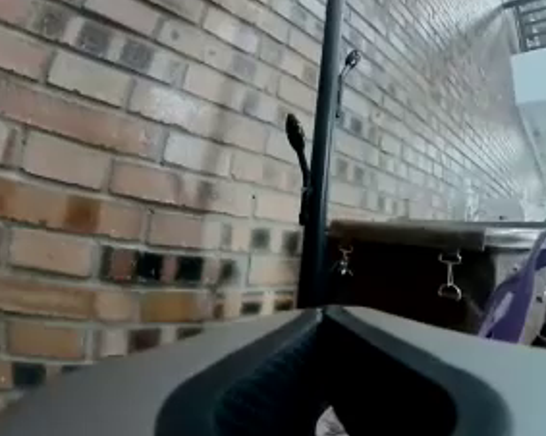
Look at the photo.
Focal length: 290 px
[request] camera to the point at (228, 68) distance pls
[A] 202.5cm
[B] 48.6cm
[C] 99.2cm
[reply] [B]
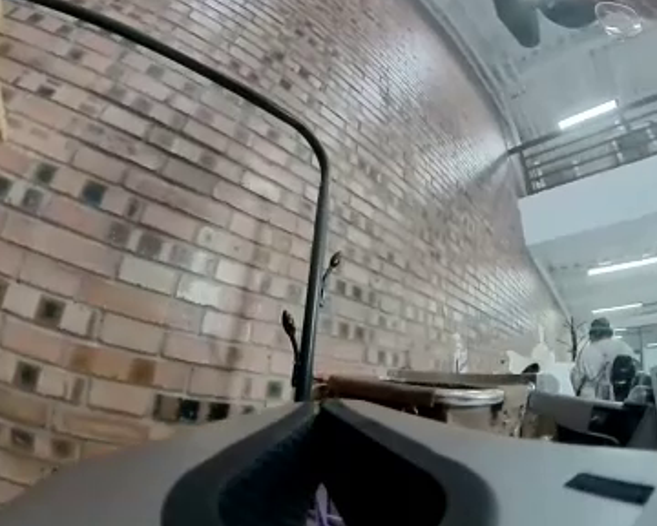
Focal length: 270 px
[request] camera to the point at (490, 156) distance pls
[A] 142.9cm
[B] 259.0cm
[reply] [B]
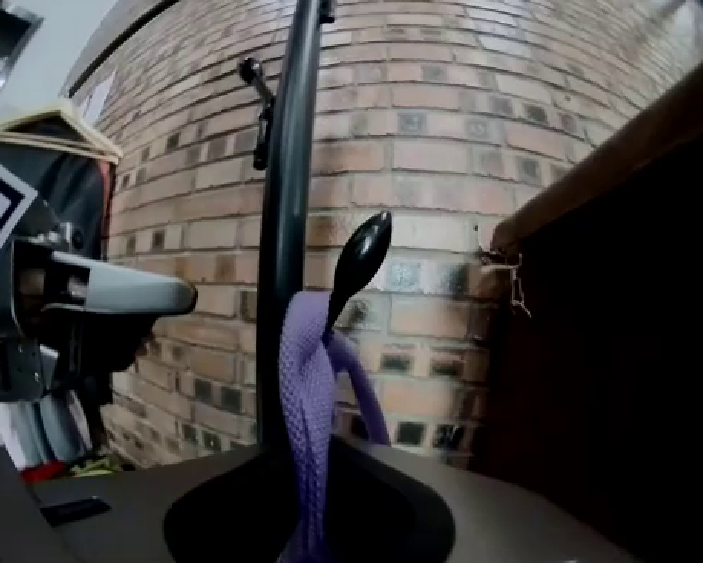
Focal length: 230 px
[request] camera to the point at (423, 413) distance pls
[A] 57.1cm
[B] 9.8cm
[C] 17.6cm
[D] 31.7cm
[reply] [D]
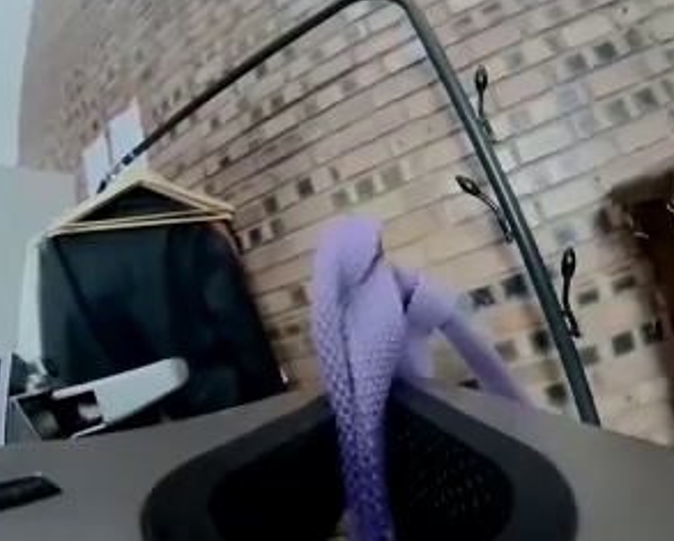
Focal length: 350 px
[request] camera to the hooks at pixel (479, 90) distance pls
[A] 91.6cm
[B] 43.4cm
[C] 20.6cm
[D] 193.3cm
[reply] [B]
